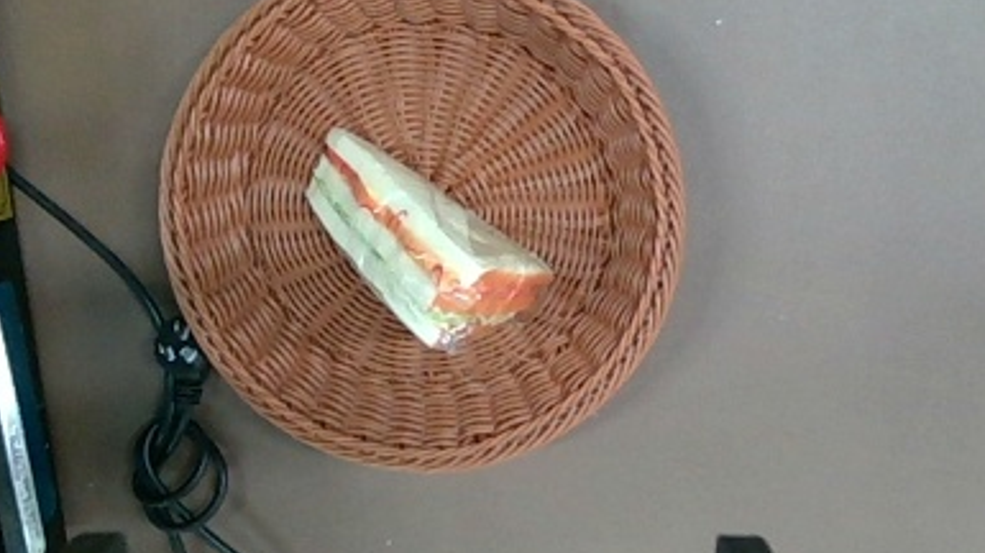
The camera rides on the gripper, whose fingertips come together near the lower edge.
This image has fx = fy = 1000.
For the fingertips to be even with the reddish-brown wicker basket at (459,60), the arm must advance 43 cm.
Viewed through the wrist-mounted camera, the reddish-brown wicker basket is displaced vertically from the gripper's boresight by 8 cm up.
